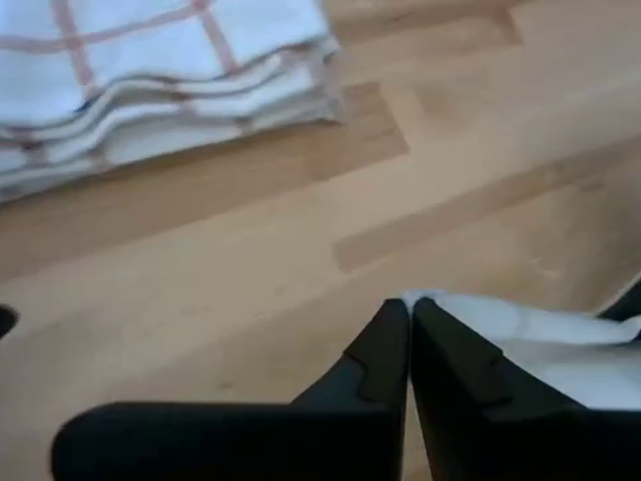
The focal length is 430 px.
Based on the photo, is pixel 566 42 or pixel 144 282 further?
pixel 566 42

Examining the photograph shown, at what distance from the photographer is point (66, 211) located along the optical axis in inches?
7.50

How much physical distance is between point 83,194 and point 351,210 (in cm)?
11.8

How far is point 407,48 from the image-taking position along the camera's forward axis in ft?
0.80

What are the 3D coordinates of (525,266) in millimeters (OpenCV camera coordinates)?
(106, 13, 216)

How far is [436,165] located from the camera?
22.5cm

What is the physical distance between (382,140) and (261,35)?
0.08m

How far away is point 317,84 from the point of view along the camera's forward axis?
0.668 ft

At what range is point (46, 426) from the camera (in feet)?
0.55

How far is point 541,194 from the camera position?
23.0cm

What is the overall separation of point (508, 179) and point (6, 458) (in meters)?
0.25

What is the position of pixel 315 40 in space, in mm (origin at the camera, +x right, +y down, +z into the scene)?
(-2, -96, 209)

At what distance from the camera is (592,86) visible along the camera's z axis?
0.26 m

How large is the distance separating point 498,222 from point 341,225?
85mm

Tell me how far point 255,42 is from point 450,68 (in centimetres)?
11.3

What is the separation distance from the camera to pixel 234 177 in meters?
0.21

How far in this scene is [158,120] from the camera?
0.19 metres

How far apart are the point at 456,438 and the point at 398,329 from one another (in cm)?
2.3

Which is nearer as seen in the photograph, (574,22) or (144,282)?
(144,282)

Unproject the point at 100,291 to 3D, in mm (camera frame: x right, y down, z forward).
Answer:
(-90, 21, 184)
